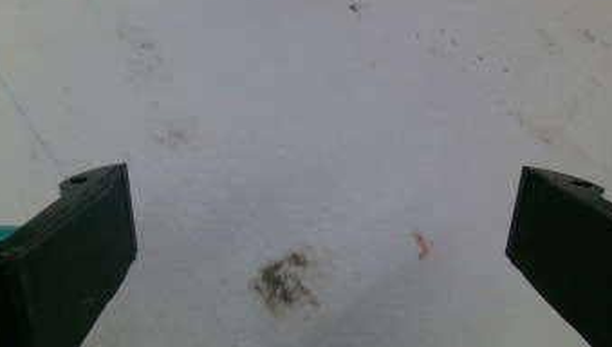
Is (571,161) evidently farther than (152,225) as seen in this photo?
Yes

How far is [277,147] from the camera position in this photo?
164 mm

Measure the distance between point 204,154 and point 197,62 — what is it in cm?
5.1

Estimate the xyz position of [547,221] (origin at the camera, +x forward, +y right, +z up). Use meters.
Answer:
(0.089, 0.052, -0.010)

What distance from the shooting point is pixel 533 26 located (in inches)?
9.34

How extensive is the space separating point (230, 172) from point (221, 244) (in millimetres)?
30

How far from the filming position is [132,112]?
0.160 m

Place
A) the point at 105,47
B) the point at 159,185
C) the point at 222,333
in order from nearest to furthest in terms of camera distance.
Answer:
1. the point at 222,333
2. the point at 159,185
3. the point at 105,47

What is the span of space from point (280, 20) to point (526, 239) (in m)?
0.158

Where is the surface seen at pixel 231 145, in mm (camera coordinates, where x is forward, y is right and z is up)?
(161, -31, 12)

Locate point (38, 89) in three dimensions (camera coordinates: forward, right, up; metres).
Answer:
(0.158, -0.114, 0.036)

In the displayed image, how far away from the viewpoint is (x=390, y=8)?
22.3 centimetres

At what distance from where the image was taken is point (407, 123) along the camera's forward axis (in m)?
0.183

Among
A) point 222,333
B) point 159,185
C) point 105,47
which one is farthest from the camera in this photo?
point 105,47

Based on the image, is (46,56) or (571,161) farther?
(571,161)

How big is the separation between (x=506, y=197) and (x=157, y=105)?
15.4 centimetres

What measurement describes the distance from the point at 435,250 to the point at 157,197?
4.24 inches

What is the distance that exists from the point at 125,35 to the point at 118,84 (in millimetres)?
31

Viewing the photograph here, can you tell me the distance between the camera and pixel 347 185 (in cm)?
16.2

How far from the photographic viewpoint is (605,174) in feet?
0.620

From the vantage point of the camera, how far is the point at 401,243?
15.4cm

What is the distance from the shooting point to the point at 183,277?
133 millimetres

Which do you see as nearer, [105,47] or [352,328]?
[352,328]
